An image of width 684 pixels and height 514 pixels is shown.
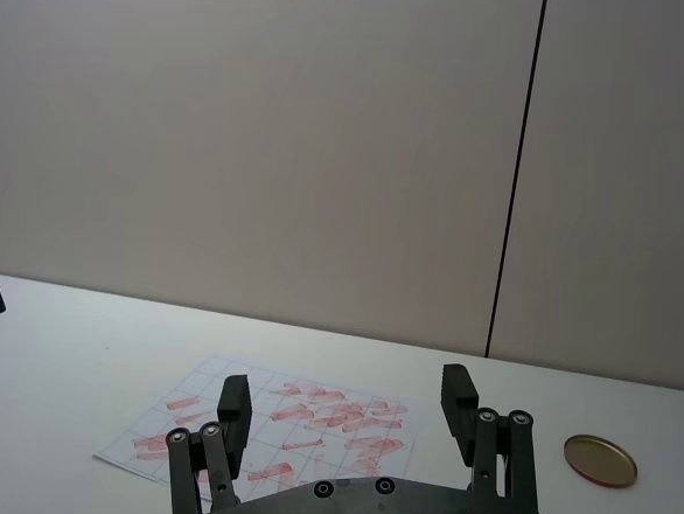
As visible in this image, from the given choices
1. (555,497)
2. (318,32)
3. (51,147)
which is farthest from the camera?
(51,147)

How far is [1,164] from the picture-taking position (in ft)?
2.508

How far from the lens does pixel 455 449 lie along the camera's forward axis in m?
0.486

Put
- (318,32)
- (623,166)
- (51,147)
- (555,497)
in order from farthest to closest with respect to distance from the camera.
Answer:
(51,147), (318,32), (623,166), (555,497)

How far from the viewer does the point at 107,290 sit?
0.787 m

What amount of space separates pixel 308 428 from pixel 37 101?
0.647 metres

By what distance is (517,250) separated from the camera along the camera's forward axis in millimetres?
594

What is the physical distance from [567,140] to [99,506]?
621 millimetres

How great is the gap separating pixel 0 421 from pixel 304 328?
1.238 feet

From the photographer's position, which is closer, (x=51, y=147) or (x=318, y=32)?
(x=318, y=32)

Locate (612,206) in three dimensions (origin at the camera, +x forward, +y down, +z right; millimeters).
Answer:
(548, -61, 323)

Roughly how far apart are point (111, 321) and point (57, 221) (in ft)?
0.782

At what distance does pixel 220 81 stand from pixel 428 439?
0.532m

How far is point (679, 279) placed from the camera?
21.63 inches

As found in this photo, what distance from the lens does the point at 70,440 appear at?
0.465m

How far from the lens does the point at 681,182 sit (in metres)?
0.521

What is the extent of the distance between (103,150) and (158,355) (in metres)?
0.341

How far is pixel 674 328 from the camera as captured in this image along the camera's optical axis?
1.867ft

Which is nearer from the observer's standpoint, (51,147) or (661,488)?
(661,488)

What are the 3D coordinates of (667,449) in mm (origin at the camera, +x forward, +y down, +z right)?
(506, 214, 362)

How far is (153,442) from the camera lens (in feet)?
1.527

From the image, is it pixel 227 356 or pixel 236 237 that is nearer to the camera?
pixel 227 356

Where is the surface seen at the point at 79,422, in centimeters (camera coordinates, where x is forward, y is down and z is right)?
(48.8, 18.0, -28.5)
